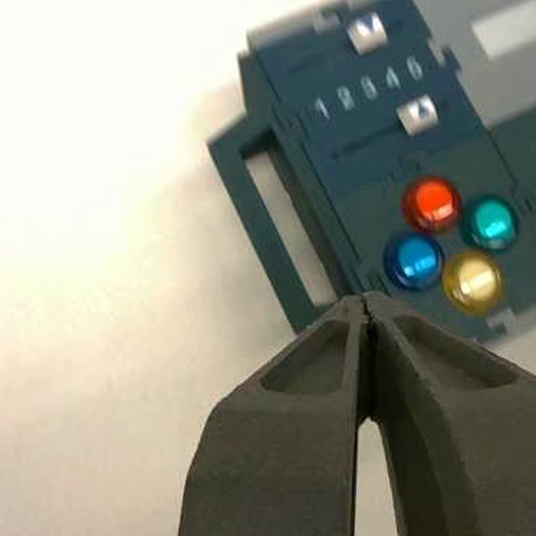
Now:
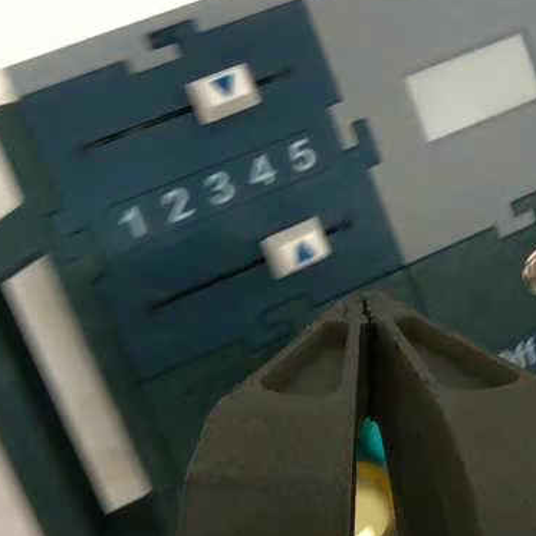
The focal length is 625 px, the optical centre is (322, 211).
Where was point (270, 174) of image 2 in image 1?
[396, 78]
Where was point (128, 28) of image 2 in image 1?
[310, 7]
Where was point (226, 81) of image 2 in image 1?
[369, 22]
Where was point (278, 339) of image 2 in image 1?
[411, 173]
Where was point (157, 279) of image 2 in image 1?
[337, 139]
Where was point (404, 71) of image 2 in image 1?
[468, 19]
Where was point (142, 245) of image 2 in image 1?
[327, 120]
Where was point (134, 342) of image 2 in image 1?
[326, 175]
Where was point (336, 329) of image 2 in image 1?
on the gripper
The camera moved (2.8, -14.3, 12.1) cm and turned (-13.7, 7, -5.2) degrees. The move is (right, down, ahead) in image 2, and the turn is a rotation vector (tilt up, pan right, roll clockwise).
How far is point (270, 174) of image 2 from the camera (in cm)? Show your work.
Same point in image 1: (396, 78)
Lens distortion: small
With the camera's turn undone = (396, 78) rotated by (13.7, -7, 5.2) degrees = (342, -83)
Disparity in y = -83 - 174 = -257 px
Pixels from centre = -83 - 211 = -294 px
Depth = (focal length * move down - pixels from centre * move ahead) / disparity = (625 * (-14.3) - (-294) * 12.1) / (-257) = (-8937.5 - (-3557.4)) / (-257) = -5380.1 / (-257) = 20.9 cm
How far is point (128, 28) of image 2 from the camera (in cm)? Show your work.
Same point in image 1: (310, 7)
Lens distortion: small
With the camera's turn undone = (310, 7) rotated by (13.7, -7, 5.2) degrees = (255, -183)
Disparity in y = -183 - 28 = -211 px
Pixels from centre = -183 - 211 = -394 px
Depth = (focal length * move down - pixels from centre * move ahead) / disparity = (625 * (-14.3) - (-394) * 12.1) / (-211) = (-8937.5 - (-4767.4)) / (-211) = -4170.1 / (-211) = 19.8 cm
